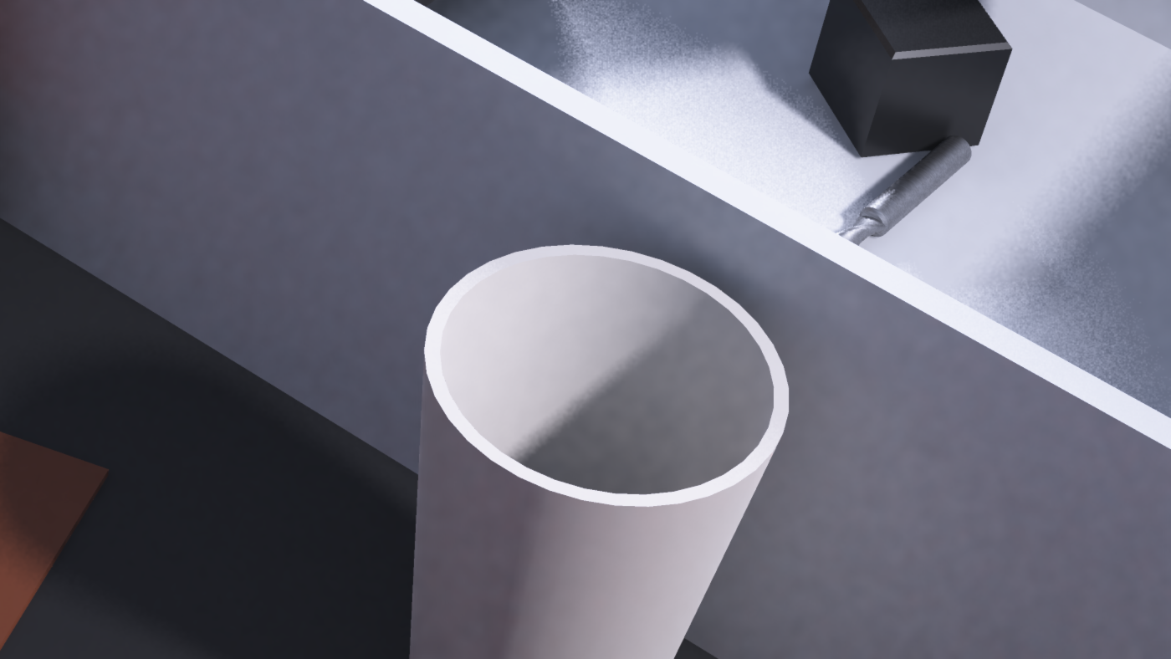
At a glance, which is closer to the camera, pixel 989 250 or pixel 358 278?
pixel 358 278

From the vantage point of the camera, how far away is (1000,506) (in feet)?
1.852

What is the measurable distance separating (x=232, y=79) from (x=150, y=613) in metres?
0.119

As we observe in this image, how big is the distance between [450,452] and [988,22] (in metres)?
0.289

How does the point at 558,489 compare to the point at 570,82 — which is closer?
the point at 558,489

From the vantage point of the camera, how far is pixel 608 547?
52.9 centimetres

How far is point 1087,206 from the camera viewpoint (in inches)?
30.49

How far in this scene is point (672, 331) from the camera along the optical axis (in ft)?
1.887

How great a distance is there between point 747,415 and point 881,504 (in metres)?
0.040

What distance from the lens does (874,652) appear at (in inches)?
23.88

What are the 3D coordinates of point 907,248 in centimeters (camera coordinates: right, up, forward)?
(8.5, 2.1, 74.8)

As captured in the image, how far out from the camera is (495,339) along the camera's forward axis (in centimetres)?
57.2

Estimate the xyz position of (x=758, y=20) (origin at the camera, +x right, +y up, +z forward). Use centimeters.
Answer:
(5.0, 8.9, 81.0)

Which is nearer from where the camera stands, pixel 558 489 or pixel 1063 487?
pixel 558 489

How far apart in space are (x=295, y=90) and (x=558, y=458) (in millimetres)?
99

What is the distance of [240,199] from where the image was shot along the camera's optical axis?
2.116ft

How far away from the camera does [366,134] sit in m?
0.611
